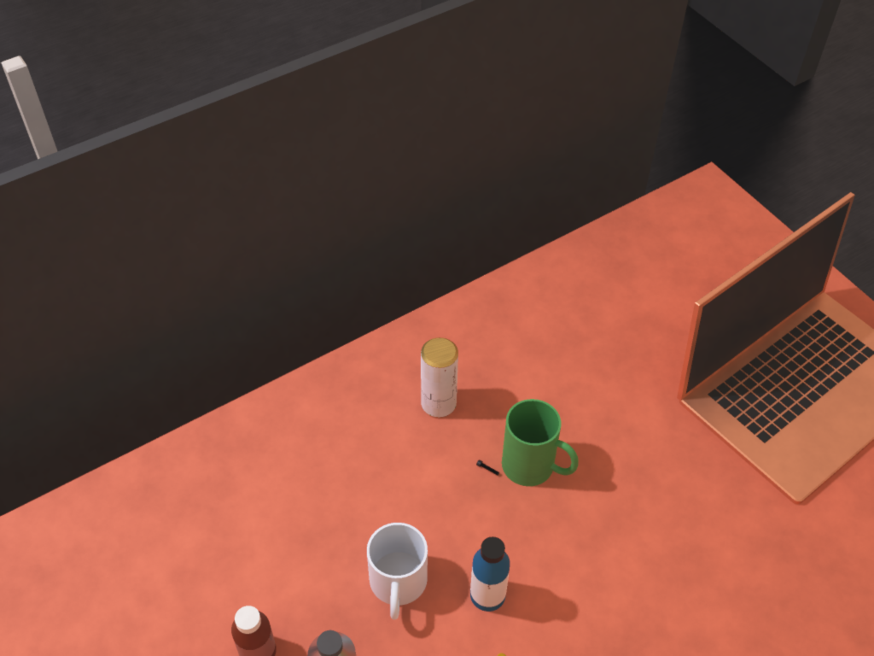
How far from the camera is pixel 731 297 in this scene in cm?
152.5

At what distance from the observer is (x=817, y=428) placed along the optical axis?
1.594 meters

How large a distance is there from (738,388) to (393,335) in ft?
1.759

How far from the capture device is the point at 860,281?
2.653 meters

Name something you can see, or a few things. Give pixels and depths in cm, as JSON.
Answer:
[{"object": "laptop", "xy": [784, 363], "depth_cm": 166.7}, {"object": "mug", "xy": [397, 559], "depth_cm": 146.7}]

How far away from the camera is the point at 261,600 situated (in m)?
1.433

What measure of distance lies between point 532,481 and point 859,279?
148.0 centimetres

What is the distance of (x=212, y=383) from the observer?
182.6cm

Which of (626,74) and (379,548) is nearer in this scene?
(379,548)

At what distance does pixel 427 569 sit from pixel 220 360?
571 mm

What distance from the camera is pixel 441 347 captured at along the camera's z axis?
5.011ft

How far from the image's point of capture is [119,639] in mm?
1398

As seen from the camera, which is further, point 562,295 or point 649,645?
point 562,295

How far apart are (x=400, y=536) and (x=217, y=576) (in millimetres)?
254

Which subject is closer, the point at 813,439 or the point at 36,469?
the point at 813,439

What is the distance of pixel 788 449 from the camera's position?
1.571 metres

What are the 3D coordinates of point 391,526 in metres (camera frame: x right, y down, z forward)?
(-0.060, 0.260, 1.413)

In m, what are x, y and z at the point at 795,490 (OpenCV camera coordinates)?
(0.508, 0.230, 1.529)
